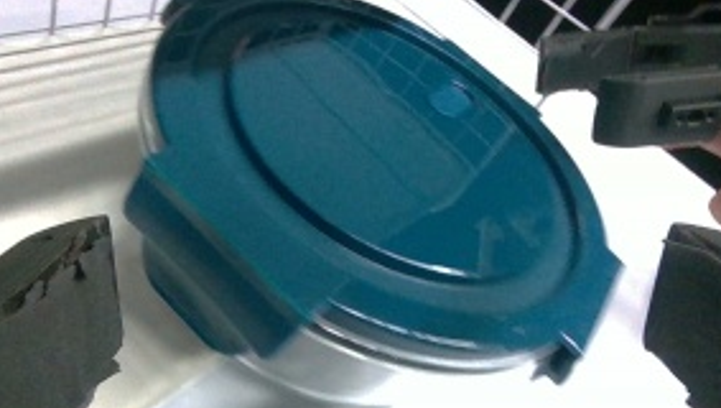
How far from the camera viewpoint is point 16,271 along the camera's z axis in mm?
62

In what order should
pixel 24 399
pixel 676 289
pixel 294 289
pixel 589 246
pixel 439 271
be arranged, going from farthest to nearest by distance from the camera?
pixel 589 246 → pixel 439 271 → pixel 294 289 → pixel 676 289 → pixel 24 399

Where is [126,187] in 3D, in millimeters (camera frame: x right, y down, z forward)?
(-84, -6, 195)

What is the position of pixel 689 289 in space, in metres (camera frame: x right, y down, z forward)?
(0.048, 0.013, 0.083)

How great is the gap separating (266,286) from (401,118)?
0.085 metres

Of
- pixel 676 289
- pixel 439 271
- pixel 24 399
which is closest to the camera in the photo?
pixel 24 399

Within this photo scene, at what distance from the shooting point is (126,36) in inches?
9.90

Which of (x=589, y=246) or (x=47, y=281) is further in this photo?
(x=589, y=246)

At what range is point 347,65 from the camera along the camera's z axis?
0.612 ft

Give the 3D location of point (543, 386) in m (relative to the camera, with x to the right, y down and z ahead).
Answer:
(0.079, 0.079, 0.240)

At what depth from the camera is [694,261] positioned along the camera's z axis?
82mm

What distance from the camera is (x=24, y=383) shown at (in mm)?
58

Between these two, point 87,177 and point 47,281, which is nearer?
point 47,281

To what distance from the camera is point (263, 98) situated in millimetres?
153

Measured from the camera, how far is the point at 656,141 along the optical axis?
192mm

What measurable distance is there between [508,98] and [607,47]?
0.208 ft

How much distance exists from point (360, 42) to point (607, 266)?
11.1 centimetres

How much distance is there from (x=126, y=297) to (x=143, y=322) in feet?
0.034

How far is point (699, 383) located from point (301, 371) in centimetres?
8.3

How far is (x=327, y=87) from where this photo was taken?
171 millimetres

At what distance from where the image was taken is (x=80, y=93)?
8.48 inches

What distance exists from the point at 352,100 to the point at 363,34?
0.144ft

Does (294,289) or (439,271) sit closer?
(294,289)
